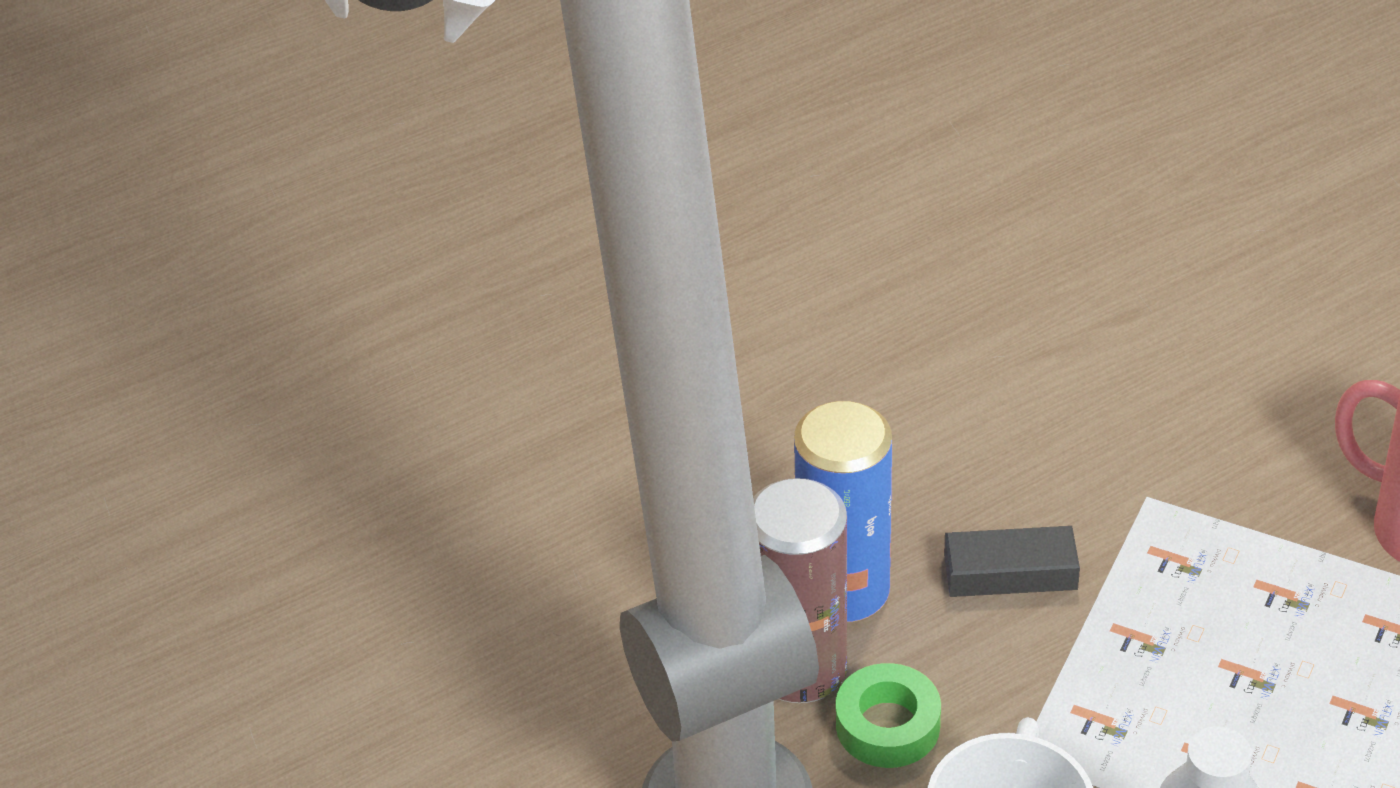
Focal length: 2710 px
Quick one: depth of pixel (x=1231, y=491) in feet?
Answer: The camera is 5.3 feet from pixel (x=1231, y=491).
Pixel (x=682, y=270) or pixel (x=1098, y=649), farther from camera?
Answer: Pixel (x=1098, y=649) lies farther out.
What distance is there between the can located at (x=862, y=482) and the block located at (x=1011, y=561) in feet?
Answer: The distance is about 0.4 feet.
